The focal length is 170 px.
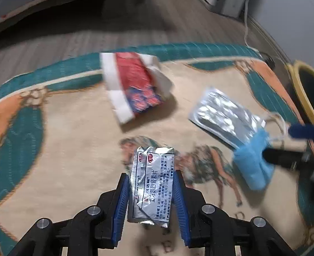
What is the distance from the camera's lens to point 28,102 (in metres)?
0.180

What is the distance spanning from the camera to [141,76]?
20.0 cm

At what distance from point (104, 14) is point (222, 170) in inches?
34.07

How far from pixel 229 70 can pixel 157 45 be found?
11.9cm

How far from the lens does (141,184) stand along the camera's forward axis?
11.6 centimetres

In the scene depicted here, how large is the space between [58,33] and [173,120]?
79.3 centimetres

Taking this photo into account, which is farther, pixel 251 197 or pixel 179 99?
pixel 179 99

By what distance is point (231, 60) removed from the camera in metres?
0.254

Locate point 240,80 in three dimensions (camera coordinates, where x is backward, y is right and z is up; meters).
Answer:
(-0.244, 0.132, 0.076)

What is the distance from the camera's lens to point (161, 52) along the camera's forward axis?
0.239 metres

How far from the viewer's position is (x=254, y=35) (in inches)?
34.05

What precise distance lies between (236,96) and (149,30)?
2.050 ft

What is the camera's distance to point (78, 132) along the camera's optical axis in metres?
0.181

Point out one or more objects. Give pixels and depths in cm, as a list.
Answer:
- silver printed foil sachet (151, 182): 11.7 cm
- shared rug (84, 129): 18.4 cm

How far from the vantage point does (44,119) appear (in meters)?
0.179

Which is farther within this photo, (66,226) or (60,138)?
(60,138)

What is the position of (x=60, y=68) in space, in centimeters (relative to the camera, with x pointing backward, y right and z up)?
(-20.6, -13.6, 8.6)
